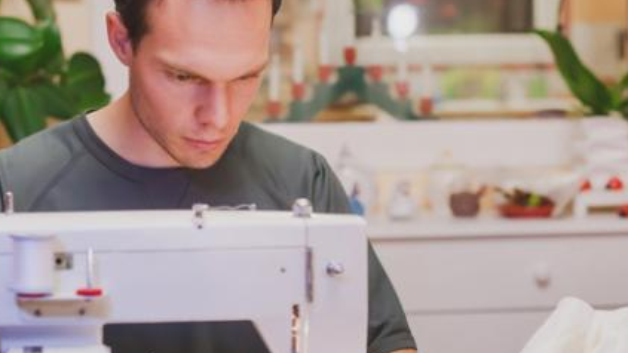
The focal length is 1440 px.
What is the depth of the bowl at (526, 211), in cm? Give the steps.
Edges: (498, 210), (553, 212)
Actual size ≈ 12.9 cm
Apparent size = sqrt((553 - 498)^2 + (212 - 210)^2) = 55 px
Distance = focal length * actual size / apparent size = 1440 * 12.9 / 55 = 337.7 cm
